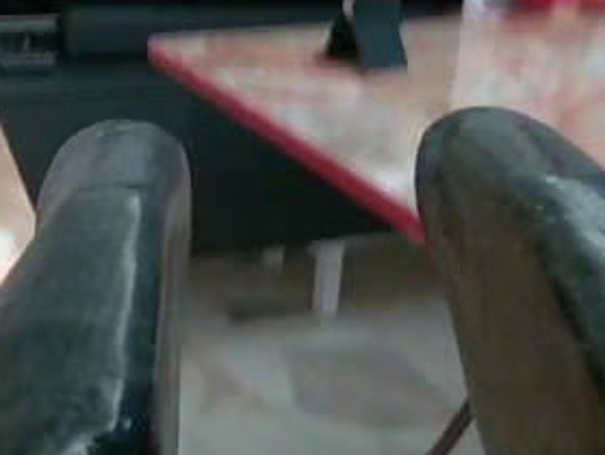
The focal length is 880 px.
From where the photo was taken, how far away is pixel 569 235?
0.072 m

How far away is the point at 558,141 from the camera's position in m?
0.095

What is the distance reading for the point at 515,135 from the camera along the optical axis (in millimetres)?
90

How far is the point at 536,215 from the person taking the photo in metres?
0.076

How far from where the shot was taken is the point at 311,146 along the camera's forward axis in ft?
2.283

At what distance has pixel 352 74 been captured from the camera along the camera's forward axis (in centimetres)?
91.5

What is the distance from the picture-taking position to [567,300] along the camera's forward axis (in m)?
0.067

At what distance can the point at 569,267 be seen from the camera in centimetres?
6.9

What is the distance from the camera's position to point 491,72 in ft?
3.141
